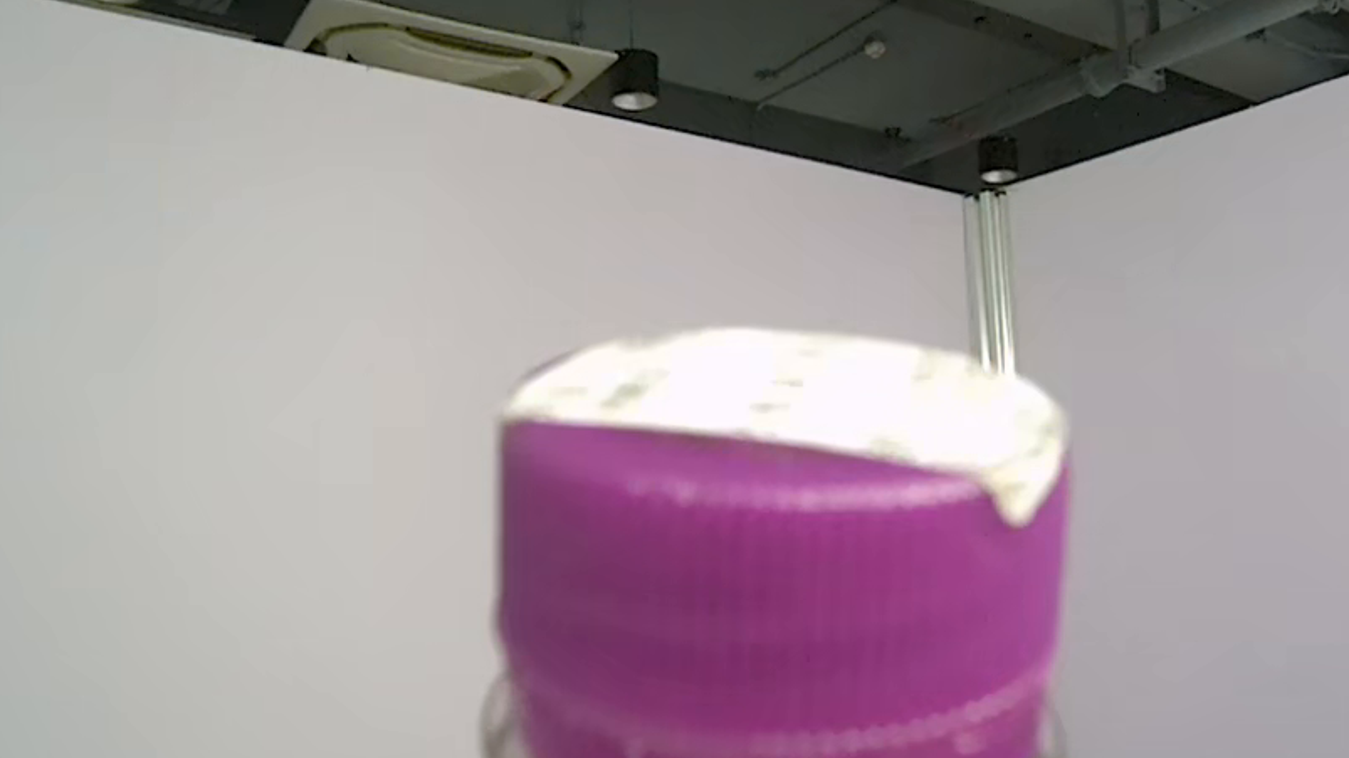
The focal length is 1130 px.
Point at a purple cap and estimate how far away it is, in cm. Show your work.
Pixel: (775, 615)
Edges: (500, 625), (1048, 674)
Span in pixels = √((1048 - 500)² + (674 - 625)²) = 550 px
Real span ≈ 3.4 cm
Distance from the camera = focal length × real span / span in pixels = 1130 × 3.4 / 550 = 7.0 cm
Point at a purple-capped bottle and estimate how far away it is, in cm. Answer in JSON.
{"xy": [830, 510], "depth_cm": 6.4}
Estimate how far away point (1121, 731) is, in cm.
96.7
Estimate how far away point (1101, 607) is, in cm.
99.1
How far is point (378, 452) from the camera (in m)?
0.717
